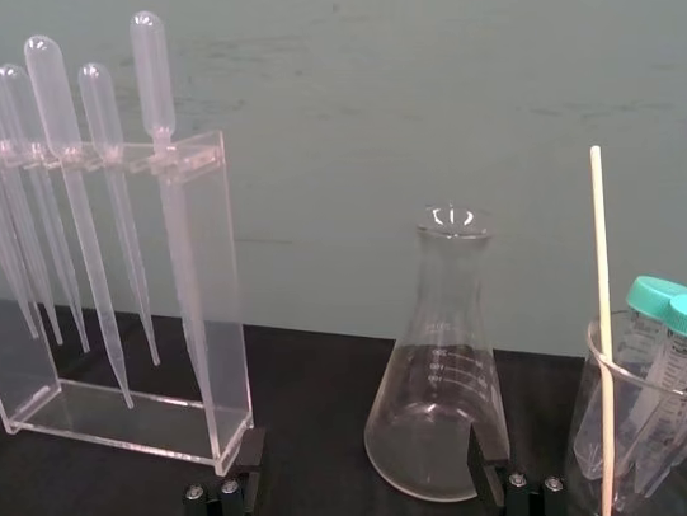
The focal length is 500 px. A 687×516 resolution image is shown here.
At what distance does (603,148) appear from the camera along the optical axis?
1.814 feet

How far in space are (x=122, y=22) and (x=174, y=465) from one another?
56.4cm

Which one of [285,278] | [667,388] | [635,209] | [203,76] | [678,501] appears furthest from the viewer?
[285,278]

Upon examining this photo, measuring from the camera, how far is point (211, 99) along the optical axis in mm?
640

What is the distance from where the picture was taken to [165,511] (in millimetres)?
263

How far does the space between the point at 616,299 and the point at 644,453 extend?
0.421m

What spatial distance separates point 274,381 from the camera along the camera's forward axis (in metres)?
0.363

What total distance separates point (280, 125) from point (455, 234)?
45.0cm

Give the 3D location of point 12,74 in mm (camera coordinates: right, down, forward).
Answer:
(-152, -84, 228)

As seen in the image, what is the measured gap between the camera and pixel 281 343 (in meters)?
0.408

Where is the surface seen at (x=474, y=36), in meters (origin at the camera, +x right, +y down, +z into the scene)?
(0.141, -0.239, 0.542)

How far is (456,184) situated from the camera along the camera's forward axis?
60.7cm

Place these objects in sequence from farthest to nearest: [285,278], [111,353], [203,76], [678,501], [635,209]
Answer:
[285,278], [203,76], [635,209], [111,353], [678,501]

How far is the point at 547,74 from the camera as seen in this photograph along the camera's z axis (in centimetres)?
53.9

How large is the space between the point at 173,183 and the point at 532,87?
1.484ft

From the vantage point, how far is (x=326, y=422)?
323 millimetres

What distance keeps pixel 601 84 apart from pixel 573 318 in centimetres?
28.1

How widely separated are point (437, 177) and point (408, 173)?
0.117 ft

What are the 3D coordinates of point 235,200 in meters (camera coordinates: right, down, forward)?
(-0.148, -0.079, 0.686)

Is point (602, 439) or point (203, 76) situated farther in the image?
point (203, 76)

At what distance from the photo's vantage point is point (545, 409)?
0.334 meters

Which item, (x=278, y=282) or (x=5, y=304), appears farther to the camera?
(x=278, y=282)

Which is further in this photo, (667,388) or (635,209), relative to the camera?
(635,209)
